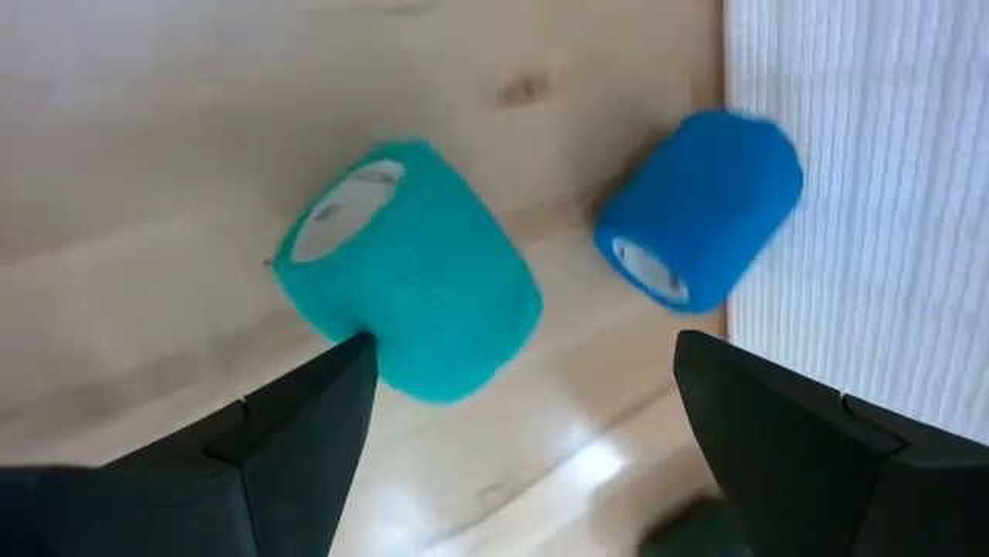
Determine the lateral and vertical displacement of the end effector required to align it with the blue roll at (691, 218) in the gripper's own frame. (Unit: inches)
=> Right: 1.9 inches, up: 0.8 inches.
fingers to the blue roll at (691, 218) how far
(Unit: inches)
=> 2.8 inches.
